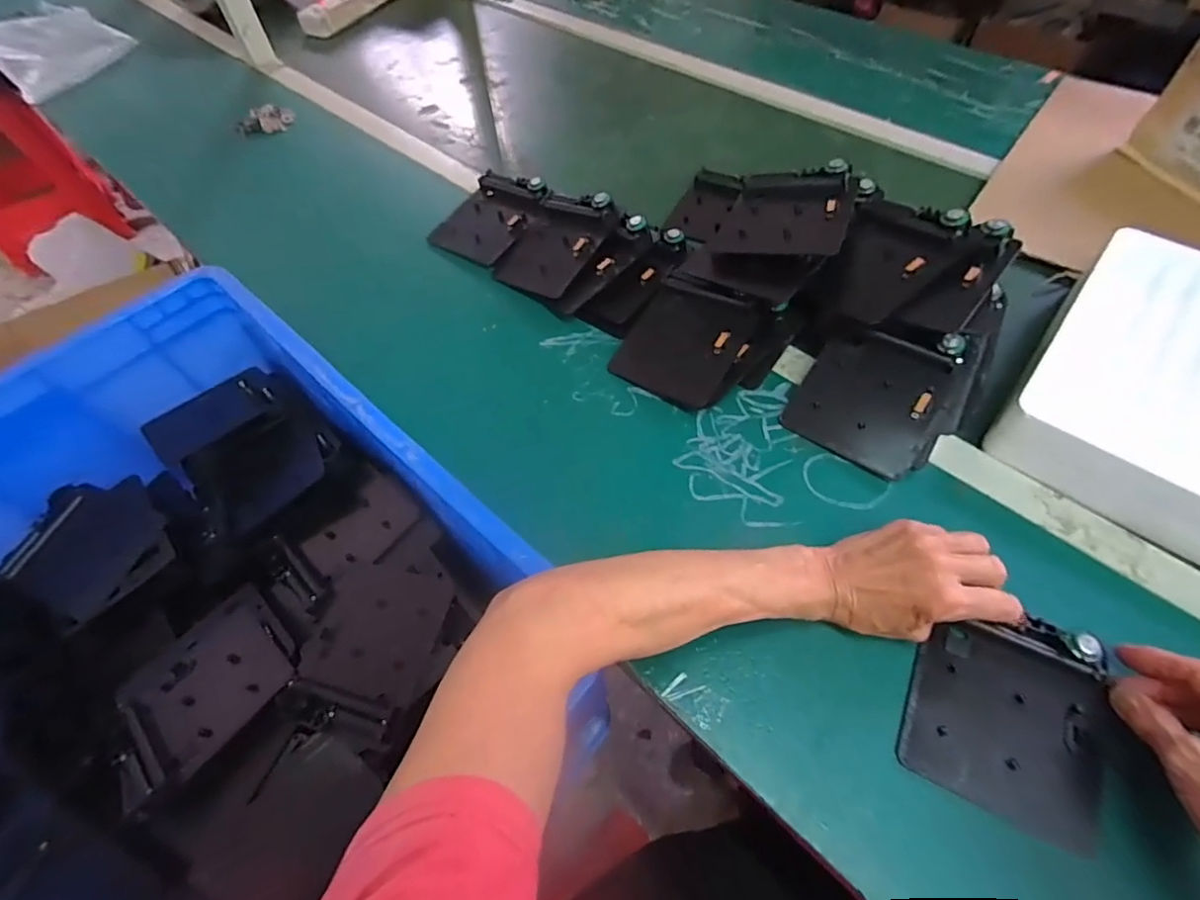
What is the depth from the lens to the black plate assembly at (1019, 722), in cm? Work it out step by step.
Edges: (1031, 617), (1031, 835)
Actual span across the view ~ 14.0 cm
Apparent span = 835 - 617 = 218 px
Focal length ~ 550 px
Depth = focal length * actual span / apparent span = 550 * 14.0 / 218 = 35.3 cm
